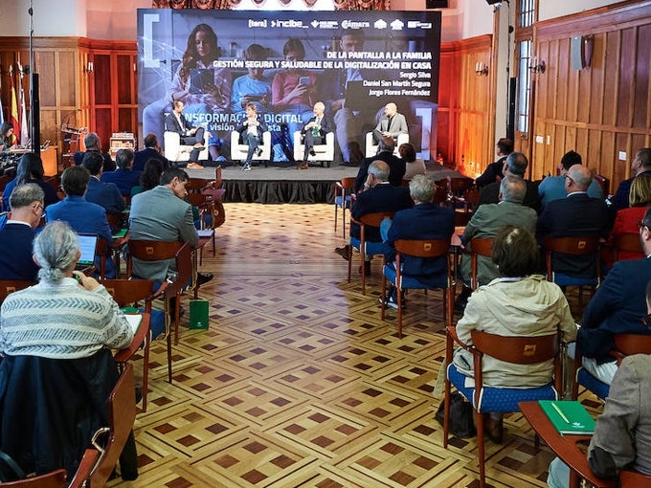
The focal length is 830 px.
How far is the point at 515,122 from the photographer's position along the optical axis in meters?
14.0

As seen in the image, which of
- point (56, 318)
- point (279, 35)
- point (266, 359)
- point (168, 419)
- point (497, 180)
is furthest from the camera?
point (279, 35)

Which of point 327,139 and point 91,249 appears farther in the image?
point 327,139

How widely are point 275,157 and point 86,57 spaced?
4.71 metres

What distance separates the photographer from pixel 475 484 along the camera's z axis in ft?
13.9

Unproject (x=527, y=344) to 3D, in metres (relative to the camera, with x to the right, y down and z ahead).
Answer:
(0.92, 0.47, 3.94)

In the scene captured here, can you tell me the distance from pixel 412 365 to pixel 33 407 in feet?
11.0

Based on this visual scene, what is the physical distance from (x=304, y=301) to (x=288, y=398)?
244 centimetres

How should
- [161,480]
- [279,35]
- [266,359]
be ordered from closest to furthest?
[161,480], [266,359], [279,35]

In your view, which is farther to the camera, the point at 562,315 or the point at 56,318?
the point at 562,315

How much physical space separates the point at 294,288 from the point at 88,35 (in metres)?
11.4

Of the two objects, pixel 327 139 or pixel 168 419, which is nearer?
pixel 168 419

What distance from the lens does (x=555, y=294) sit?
4.22m

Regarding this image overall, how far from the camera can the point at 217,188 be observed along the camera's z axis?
999 centimetres

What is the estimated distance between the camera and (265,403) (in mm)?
5209

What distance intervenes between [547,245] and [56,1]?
1290cm

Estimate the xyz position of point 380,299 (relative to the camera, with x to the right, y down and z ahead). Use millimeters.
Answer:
(497, 517, 7712)

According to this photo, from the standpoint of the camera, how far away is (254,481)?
13.6 feet

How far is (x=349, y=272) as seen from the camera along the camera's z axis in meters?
8.52

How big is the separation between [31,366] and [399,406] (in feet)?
8.75

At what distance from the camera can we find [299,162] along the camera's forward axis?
15.7 m

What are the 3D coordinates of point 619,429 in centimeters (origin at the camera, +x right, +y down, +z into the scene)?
(89, 56, 262)

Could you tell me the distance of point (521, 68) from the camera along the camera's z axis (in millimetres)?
14056
